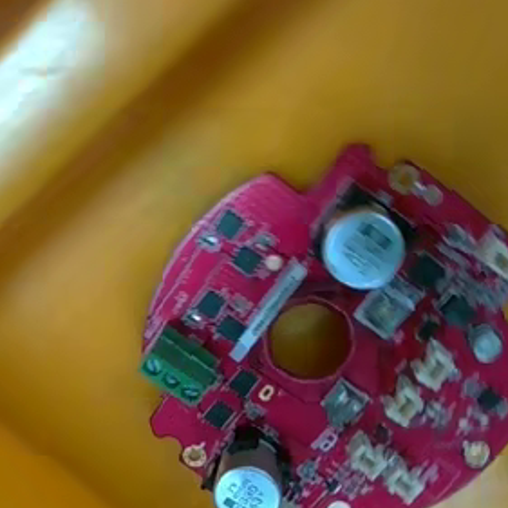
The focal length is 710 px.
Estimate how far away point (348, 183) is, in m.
0.153
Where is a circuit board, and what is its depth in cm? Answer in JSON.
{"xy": [358, 416], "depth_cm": 16.9}
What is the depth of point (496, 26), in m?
0.147
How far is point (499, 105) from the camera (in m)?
0.153
